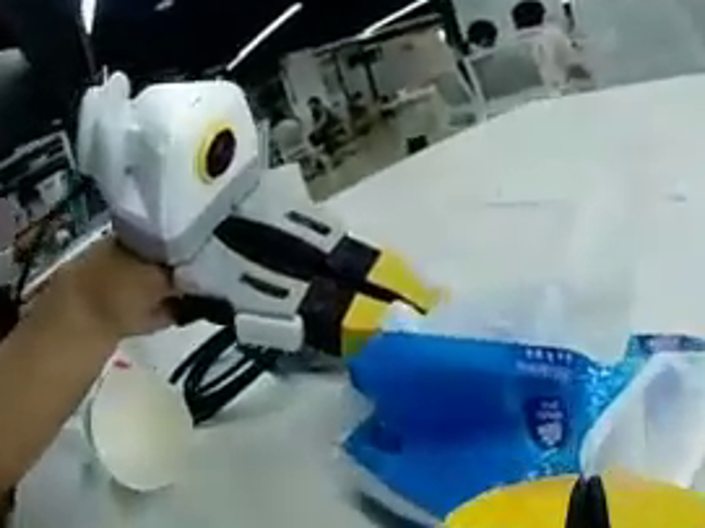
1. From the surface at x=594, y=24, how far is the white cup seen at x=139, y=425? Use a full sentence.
The segment joining the surface at x=594, y=24 and the white cup seen at x=139, y=425 has a length of 147.0 centimetres.
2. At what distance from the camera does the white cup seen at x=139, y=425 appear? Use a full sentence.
The z-distance from the camera to the white cup seen at x=139, y=425 is 32.4 centimetres.
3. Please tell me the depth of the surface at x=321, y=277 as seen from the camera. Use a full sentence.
In camera coordinates, the surface at x=321, y=277 has a depth of 27.0 centimetres.
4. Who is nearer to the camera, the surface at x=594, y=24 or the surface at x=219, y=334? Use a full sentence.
The surface at x=594, y=24 and the surface at x=219, y=334 differ in depth, and the closer of them is the surface at x=219, y=334.
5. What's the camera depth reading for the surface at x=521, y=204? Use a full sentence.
The camera sees the surface at x=521, y=204 at a depth of 51.7 centimetres.
